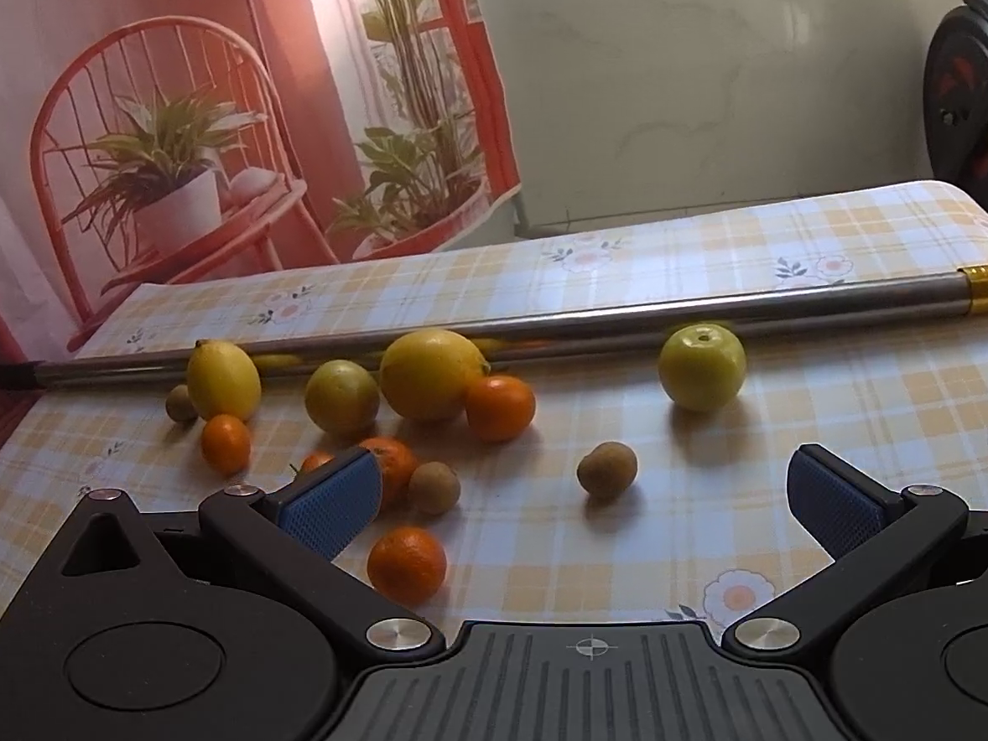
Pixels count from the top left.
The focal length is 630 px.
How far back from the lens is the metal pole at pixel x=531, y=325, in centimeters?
38.0 centimeters
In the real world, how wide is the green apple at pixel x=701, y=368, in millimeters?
47 millimeters
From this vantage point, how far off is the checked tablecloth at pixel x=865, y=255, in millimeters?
421 millimeters
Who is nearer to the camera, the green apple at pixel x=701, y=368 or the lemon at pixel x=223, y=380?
The green apple
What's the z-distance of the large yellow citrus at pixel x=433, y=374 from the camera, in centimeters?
33.9 centimeters
